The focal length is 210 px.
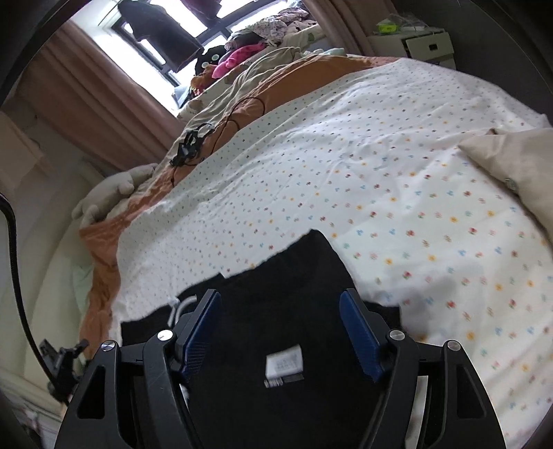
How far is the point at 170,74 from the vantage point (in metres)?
1.523

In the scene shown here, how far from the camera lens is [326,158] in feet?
1.090

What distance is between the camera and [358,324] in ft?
0.267

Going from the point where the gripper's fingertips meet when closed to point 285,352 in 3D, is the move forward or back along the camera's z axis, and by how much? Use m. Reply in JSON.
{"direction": "forward", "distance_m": 0.046}

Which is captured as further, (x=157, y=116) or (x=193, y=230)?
(x=157, y=116)

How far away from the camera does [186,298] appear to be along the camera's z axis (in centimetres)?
31.7

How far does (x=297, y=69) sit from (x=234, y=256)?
22.04 inches

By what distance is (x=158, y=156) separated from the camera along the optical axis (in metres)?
1.323

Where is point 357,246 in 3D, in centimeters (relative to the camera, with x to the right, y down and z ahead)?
(8.2, 1.1, 21.5)

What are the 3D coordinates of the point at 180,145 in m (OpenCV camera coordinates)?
(-0.368, -0.335, 0.669)

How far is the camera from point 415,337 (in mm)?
133

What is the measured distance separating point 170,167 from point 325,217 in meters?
0.701

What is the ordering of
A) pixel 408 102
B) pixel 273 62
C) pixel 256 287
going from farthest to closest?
1. pixel 273 62
2. pixel 408 102
3. pixel 256 287

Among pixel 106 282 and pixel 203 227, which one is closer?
pixel 203 227

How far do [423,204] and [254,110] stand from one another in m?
0.527

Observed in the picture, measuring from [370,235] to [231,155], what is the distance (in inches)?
18.44

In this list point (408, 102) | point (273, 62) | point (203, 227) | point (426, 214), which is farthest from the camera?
point (273, 62)

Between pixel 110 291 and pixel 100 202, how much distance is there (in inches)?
18.77

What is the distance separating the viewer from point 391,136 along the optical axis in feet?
0.875

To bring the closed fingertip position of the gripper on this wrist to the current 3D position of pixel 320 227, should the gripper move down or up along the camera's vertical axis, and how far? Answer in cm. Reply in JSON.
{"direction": "up", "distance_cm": 4.7}

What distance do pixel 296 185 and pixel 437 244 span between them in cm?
23.2

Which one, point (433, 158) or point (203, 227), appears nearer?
point (433, 158)

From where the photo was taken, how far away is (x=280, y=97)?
510mm

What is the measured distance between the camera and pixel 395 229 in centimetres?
19.7

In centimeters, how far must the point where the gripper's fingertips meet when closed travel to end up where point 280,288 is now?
9.6

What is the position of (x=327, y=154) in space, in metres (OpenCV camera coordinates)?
(0.080, -0.139, 0.334)

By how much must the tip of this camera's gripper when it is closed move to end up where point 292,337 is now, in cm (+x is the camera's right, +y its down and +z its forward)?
(1.0, 5.8, 5.4)
